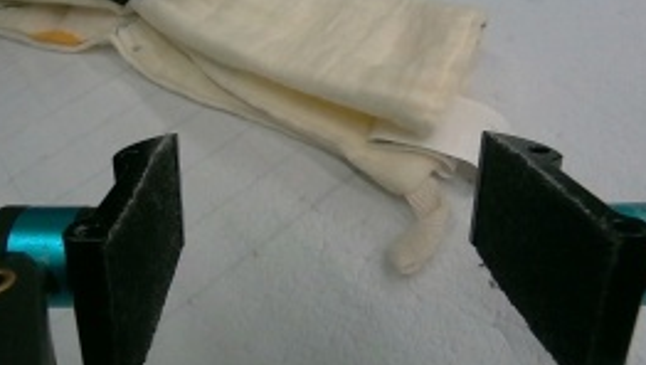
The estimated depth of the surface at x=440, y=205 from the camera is 17.2 cm.
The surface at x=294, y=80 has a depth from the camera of 18.3 cm.
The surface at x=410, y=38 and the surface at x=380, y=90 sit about 2.8 cm from each other.
